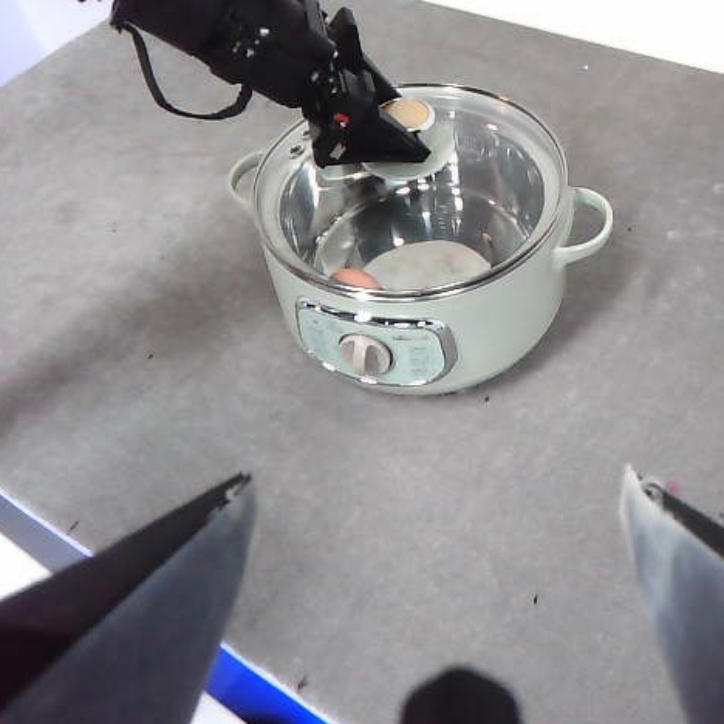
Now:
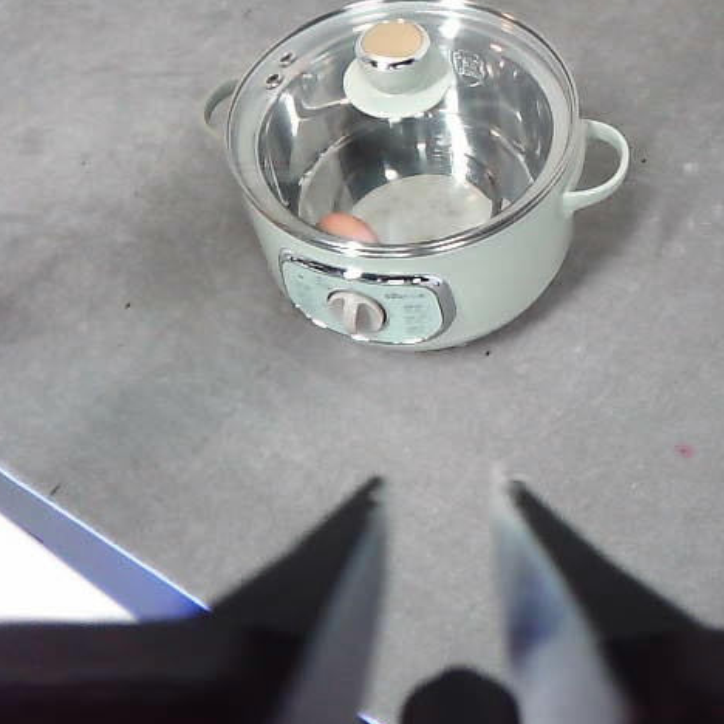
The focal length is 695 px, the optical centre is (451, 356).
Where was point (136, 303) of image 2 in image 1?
[159, 354]
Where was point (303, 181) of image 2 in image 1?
[320, 240]
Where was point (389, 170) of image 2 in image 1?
[396, 238]
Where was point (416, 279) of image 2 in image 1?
[421, 322]
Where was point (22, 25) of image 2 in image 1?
[62, 110]
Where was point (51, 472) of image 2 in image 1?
[71, 509]
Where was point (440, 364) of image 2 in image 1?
[442, 408]
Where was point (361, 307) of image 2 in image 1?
[369, 348]
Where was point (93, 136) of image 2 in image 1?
[125, 207]
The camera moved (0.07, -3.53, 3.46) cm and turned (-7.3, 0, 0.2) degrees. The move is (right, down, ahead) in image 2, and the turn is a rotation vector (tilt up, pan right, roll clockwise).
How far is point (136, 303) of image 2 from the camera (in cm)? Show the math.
Same point in image 1: (159, 354)
Lens distortion: small
Without the rotation = (159, 354) rotated by (7.3, 0, -0.2) degrees = (156, 266)
Disparity in y = 266 - 303 = -37 px
Pixels from centre = 266 - 356 = -90 px
Depth = (focal length * move down - pixels from centre * move ahead) / disparity = (695 * (-3.53) - (-90) * 3.46) / (-37) = (-2453.35 - (-311.4)) / (-37) = -2141.95 / (-37) = 57.9 cm
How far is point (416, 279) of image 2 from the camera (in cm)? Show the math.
Same point in image 1: (421, 322)
Lens distortion: small
Without the rotation = (421, 322) rotated by (7.3, 0, -0.2) degrees = (420, 232)
Disparity in y = 232 - 279 = -47 px
Pixels from centre = 232 - 356 = -124 px
Depth = (focal length * move down - pixels from centre * move ahead) / disparity = (695 * (-3.53) - (-124) * 3.46) / (-47) = (-2453.35 - (-429.04)) / (-47) = -2024.31 / (-47) = 43.1 cm
